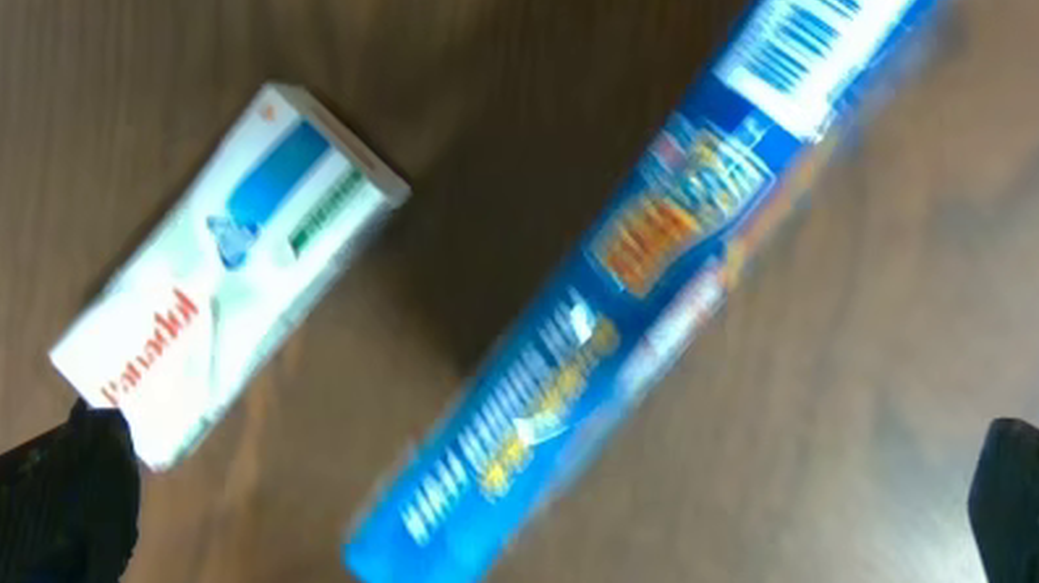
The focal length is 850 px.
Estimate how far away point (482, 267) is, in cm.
27.4
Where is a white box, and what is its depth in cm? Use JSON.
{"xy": [234, 270], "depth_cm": 26.0}
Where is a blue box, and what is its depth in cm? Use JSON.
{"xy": [676, 247], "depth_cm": 15.3}
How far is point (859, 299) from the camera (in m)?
0.248
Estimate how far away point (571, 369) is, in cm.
15.8
